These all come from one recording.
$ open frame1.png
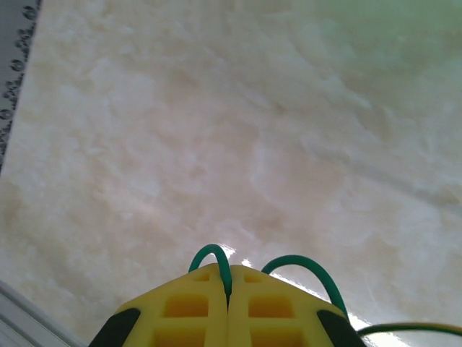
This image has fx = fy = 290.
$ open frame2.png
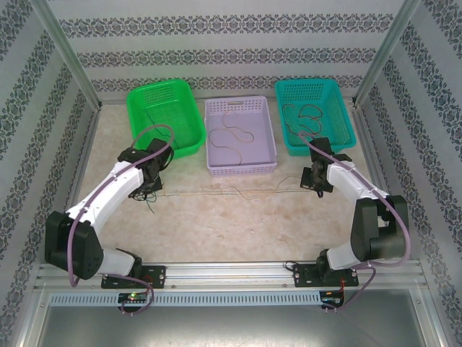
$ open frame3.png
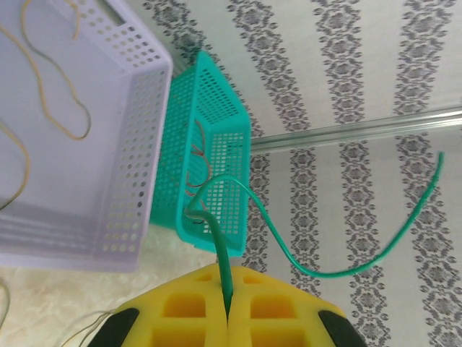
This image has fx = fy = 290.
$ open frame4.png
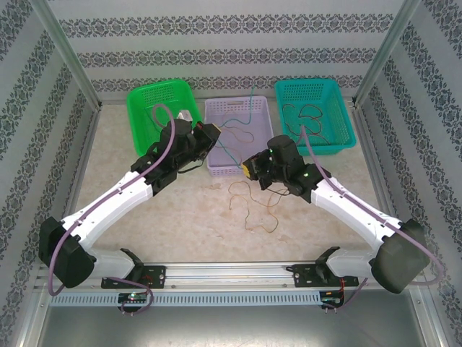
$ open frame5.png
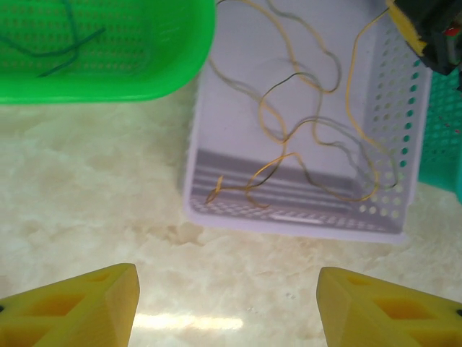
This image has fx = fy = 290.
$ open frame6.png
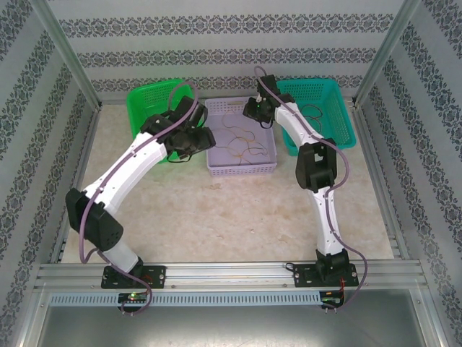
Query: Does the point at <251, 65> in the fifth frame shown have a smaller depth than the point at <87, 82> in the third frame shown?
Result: yes
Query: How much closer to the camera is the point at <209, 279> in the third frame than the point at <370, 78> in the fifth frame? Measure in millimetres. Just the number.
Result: 299
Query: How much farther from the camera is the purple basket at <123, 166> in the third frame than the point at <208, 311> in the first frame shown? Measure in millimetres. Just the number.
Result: 358
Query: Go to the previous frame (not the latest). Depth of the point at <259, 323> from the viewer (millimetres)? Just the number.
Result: 346
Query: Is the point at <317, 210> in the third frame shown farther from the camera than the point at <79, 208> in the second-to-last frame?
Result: yes
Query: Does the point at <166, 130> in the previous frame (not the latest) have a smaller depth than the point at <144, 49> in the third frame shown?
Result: yes
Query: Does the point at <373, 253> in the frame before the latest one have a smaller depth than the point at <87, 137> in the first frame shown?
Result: no
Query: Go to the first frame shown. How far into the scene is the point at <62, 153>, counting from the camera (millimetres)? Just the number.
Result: 267
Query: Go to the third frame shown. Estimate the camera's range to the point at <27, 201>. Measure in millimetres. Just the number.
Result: 317
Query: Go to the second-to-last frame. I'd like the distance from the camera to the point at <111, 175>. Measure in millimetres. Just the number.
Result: 284
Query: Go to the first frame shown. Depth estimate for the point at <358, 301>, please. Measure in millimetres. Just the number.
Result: 198
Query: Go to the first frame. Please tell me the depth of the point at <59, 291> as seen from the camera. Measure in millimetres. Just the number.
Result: 282
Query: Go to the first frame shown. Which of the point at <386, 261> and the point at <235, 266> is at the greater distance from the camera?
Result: point at <386, 261>
